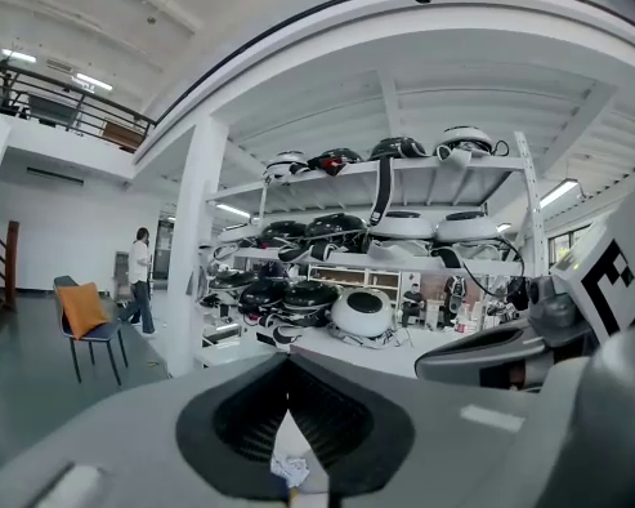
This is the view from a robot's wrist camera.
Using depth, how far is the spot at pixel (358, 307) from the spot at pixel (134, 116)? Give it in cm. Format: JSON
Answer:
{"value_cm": 449.8}
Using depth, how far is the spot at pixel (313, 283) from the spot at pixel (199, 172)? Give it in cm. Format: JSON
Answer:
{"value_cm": 124.4}
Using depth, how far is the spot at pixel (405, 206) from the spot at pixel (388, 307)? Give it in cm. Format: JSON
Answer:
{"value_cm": 72.5}
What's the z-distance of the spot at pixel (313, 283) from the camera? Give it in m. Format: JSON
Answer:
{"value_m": 1.212}
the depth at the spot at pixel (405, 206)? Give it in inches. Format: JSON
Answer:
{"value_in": 51.2}
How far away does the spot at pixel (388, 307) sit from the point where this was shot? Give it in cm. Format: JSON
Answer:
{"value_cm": 95.1}
